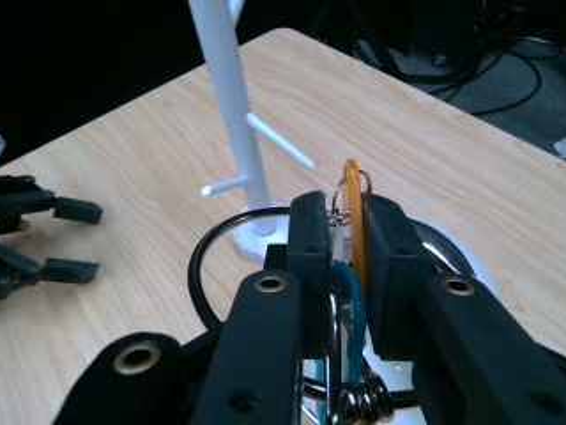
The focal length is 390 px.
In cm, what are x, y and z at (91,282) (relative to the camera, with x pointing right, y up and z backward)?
(-17.0, -6.2, -35.5)

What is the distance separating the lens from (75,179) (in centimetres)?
44.4

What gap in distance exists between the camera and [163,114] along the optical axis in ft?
1.64

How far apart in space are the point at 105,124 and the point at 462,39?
1.43 meters

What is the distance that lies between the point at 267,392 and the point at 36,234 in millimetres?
426

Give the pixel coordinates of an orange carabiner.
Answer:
(349, 200)

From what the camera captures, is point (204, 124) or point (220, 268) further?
point (204, 124)

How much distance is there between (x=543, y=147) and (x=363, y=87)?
1.10 meters

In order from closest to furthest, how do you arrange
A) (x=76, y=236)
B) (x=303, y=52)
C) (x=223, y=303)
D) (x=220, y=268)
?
(x=223, y=303) < (x=220, y=268) < (x=76, y=236) < (x=303, y=52)

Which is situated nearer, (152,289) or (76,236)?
(152,289)

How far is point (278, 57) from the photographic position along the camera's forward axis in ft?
1.80

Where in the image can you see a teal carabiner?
[347,310]

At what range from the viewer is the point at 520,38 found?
62.94 inches

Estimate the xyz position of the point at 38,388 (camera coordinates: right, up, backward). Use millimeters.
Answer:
(-184, -133, -301)

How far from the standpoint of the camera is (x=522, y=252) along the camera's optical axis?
31.1 centimetres

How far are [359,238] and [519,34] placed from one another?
1.94 m

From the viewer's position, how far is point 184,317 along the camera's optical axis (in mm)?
320

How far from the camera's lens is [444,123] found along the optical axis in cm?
42.1

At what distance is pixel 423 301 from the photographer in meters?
0.07
